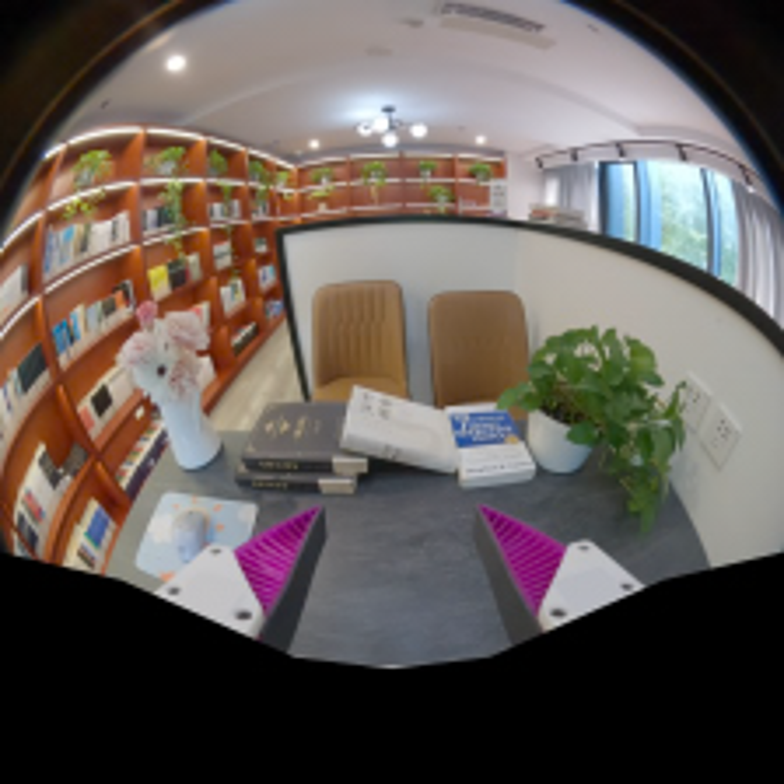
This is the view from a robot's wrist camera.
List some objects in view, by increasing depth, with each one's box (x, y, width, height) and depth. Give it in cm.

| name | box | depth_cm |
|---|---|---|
| green potted plant | [497, 326, 189, 202] | 32.9 |
| light blue mouse pad | [136, 494, 123, 87] | 45.0 |
| white flower vase | [528, 410, 64, 62] | 48.8 |
| black hardcover book | [234, 462, 123, 32] | 51.0 |
| white book | [340, 385, 118, 87] | 54.2 |
| white flower vase | [158, 388, 62, 81] | 54.5 |
| blue and white book | [444, 402, 92, 84] | 54.6 |
| black hardcover book | [242, 402, 126, 74] | 55.3 |
| brown leather chair | [427, 290, 101, 116] | 111.6 |
| brown leather chair | [312, 280, 98, 122] | 134.6 |
| green potted plant | [206, 150, 22, 28] | 168.6 |
| green potted plant | [469, 161, 25, 25] | 346.5 |
| green potted plant | [360, 161, 28, 42] | 363.8 |
| green potted plant | [427, 186, 28, 28] | 380.2 |

